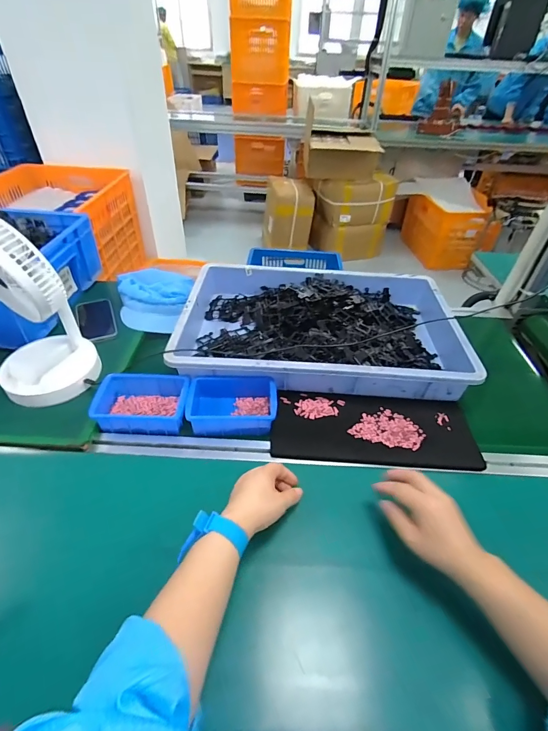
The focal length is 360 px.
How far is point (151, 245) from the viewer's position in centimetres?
171.6

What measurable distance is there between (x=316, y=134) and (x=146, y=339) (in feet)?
6.740

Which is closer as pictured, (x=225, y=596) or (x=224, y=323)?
(x=225, y=596)

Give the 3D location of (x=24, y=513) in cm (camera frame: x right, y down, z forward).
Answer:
(-42.3, 25.1, 60.6)

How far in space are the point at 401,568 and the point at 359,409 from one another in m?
0.262

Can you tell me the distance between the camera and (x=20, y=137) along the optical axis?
1.365 m

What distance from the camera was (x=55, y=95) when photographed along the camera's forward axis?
136.1 cm

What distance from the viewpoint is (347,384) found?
0.649 meters

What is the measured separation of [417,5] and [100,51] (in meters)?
1.692

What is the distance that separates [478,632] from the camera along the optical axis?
0.390 meters

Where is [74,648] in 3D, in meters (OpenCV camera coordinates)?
(-0.327, 0.464, 0.586)

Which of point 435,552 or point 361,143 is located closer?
point 435,552

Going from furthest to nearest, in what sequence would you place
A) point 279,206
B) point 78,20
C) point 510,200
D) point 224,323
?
1. point 279,206
2. point 510,200
3. point 78,20
4. point 224,323

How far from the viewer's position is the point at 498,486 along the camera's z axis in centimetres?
54.0

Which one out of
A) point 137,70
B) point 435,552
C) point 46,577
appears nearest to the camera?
point 435,552

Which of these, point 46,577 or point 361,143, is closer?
point 46,577

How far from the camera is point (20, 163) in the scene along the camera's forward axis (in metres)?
1.418

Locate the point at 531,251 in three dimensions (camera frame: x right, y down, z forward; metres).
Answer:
(0.590, -0.260, 0.817)

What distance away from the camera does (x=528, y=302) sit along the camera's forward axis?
860mm

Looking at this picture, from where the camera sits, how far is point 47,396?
0.637 metres

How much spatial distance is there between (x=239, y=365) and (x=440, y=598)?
0.429 metres

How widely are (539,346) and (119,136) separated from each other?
180.1 centimetres

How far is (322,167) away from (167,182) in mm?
979
